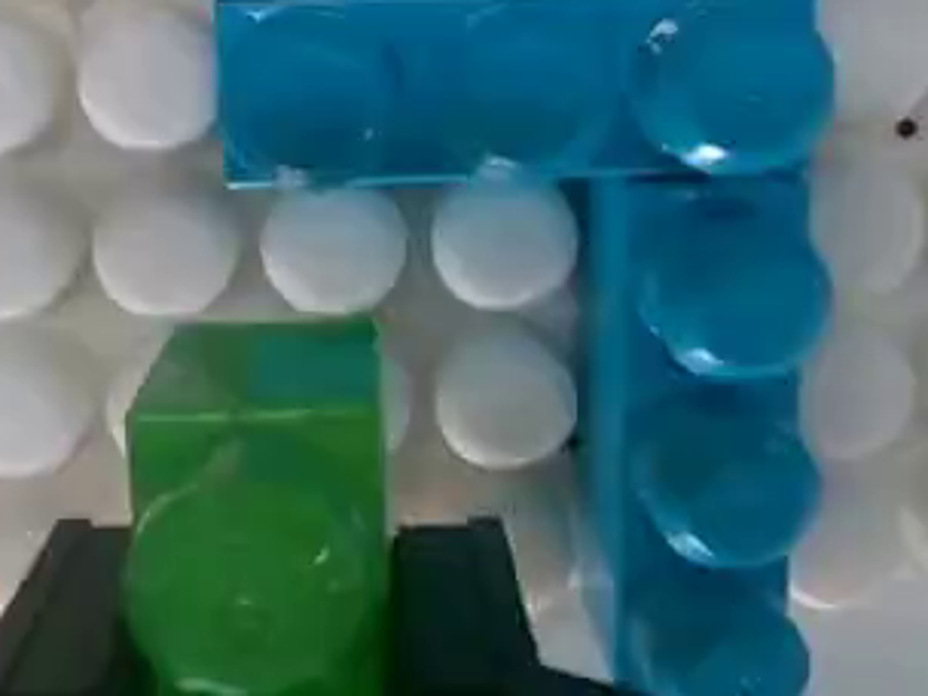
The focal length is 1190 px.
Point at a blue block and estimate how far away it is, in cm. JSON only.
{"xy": [654, 74], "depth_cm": 17.8}
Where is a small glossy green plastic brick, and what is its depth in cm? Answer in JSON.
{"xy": [254, 630], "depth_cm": 11.4}
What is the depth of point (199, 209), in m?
0.219
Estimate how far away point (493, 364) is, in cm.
22.2
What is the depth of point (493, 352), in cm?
22.2
